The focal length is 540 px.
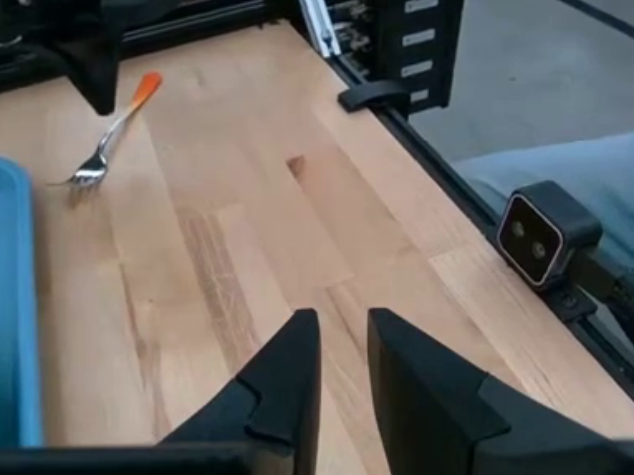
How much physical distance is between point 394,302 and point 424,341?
233 millimetres

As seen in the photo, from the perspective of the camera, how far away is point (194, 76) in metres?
0.52

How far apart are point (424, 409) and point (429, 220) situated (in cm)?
29.8

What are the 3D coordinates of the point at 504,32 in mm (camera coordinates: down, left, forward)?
(-818, -741, 2158)

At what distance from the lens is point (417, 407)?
0.08m

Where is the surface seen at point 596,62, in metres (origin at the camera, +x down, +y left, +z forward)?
(-0.630, -1.001, 1.961)

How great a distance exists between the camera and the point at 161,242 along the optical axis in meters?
0.37

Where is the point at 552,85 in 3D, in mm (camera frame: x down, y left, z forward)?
(-523, -804, 1871)

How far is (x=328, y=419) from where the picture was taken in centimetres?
27.2

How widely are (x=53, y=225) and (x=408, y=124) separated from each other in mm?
287

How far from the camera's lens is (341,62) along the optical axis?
517 millimetres

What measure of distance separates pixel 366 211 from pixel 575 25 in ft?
7.22

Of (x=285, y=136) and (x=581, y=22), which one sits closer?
(x=285, y=136)

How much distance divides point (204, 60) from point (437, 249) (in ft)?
1.09

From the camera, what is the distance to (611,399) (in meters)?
0.27

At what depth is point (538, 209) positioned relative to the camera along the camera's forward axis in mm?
294

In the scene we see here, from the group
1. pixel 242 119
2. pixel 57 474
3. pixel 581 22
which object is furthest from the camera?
pixel 581 22

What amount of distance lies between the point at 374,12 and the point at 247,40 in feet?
0.55

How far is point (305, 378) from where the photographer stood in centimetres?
7.6

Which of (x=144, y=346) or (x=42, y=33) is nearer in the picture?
(x=144, y=346)

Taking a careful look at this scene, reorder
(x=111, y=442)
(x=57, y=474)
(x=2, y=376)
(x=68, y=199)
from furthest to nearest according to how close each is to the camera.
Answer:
(x=68, y=199) → (x=2, y=376) → (x=111, y=442) → (x=57, y=474)

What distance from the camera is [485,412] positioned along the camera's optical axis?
2.58 inches

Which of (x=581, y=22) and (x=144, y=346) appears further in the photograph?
(x=581, y=22)
